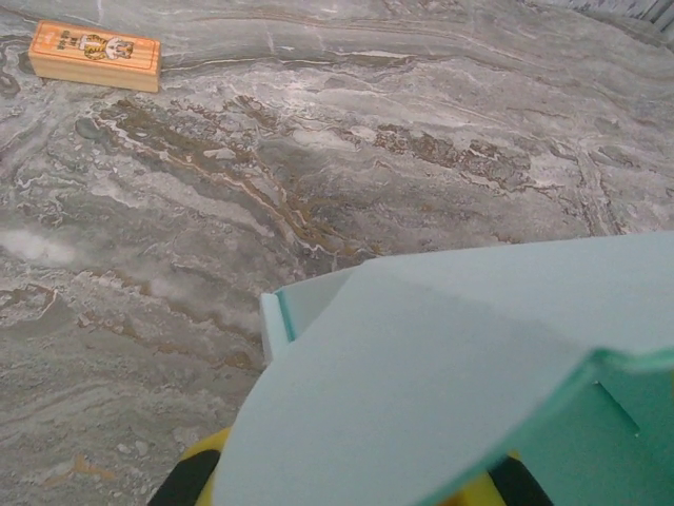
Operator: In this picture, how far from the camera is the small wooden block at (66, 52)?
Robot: 213 millimeters
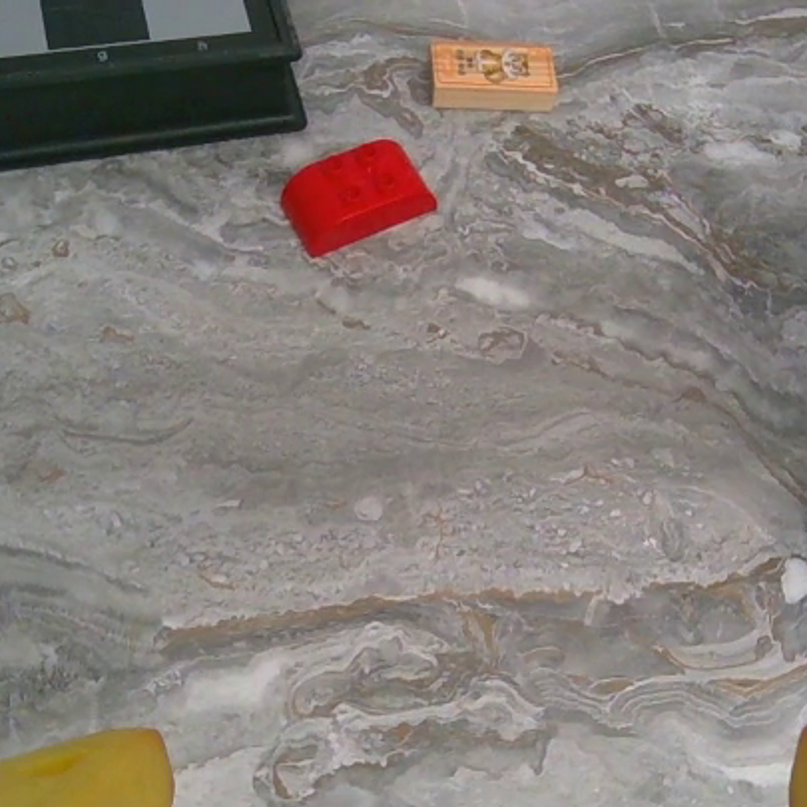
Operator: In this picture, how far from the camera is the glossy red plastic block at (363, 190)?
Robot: 335 millimeters
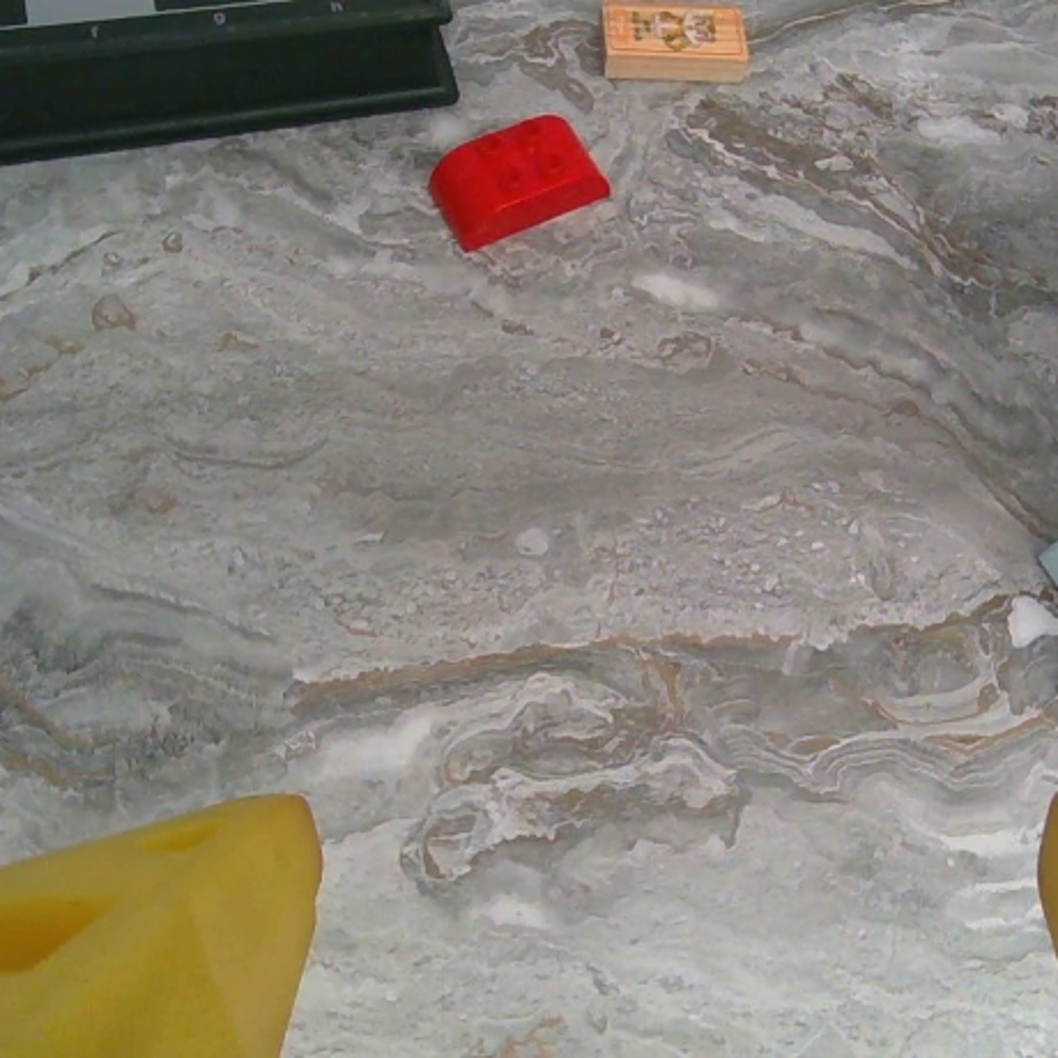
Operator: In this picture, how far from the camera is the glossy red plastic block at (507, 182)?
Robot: 332 millimeters
